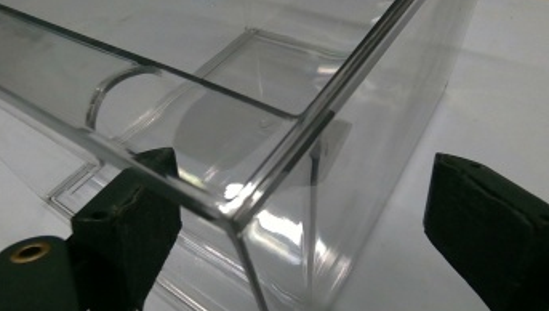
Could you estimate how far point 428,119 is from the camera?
0.619ft

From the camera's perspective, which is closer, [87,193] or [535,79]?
[87,193]

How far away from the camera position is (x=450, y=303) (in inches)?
5.36

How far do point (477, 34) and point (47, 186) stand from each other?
0.990ft

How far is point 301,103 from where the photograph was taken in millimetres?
221

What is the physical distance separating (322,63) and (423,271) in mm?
156

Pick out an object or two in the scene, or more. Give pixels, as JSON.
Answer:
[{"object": "box", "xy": [197, 130]}]

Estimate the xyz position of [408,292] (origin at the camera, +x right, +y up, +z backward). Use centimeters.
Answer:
(5.5, -5.6, -14.0)

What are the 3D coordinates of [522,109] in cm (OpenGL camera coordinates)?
(14.5, 2.7, -20.2)

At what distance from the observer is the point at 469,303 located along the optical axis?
0.136m

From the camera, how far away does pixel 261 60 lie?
10.08 inches

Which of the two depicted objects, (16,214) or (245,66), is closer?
(16,214)

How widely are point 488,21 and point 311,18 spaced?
136 mm

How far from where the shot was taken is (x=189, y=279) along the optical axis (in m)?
0.150

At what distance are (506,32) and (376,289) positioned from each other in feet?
0.732

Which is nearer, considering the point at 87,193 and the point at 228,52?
the point at 87,193

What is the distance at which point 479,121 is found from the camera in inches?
7.84

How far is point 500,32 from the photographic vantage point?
0.837ft
